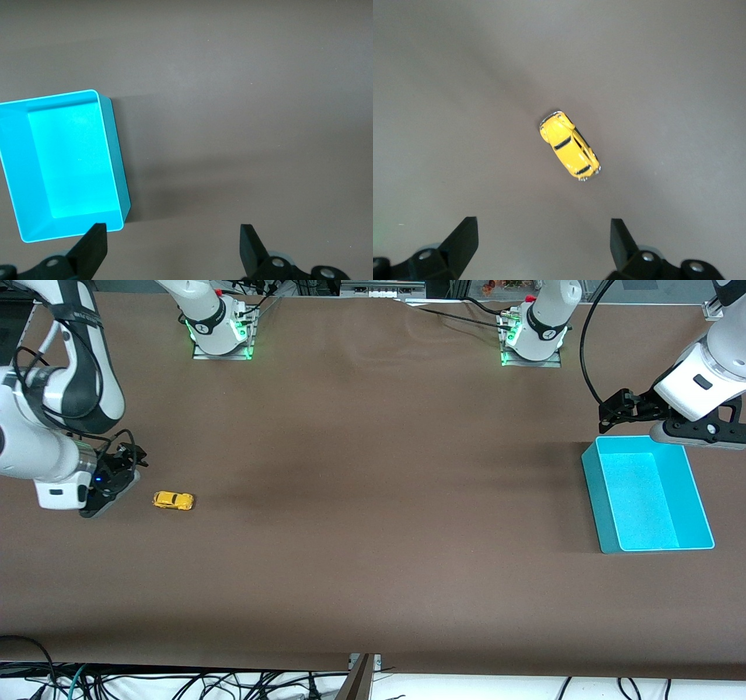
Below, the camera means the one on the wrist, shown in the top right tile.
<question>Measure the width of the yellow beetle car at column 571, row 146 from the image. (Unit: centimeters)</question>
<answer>4.7</answer>
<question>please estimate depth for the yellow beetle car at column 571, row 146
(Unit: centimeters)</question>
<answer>31.3</answer>
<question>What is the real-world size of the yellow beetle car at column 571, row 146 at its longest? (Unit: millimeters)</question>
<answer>109</answer>
